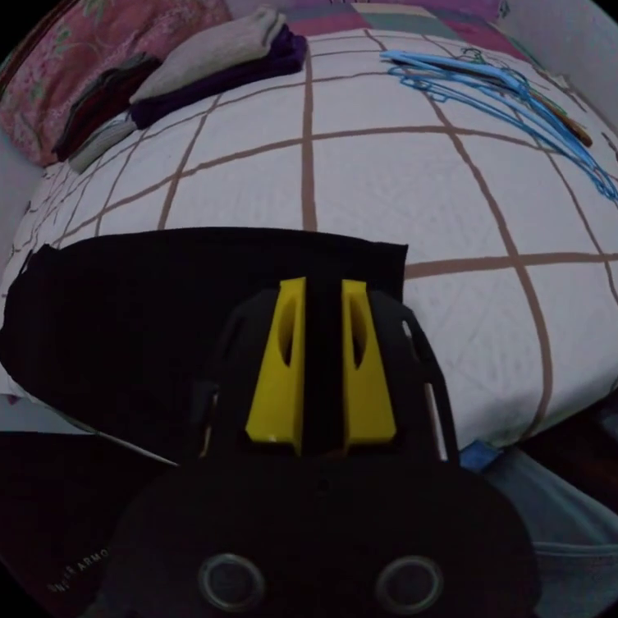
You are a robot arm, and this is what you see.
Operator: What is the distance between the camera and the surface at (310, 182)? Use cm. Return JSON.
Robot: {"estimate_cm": 28}
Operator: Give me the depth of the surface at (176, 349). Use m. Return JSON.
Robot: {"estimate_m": 0.25}
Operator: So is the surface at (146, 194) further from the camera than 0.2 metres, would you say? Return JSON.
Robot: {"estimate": true}
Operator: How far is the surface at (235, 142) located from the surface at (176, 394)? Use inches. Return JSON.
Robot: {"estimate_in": 16}
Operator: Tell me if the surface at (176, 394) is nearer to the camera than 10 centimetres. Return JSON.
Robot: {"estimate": false}
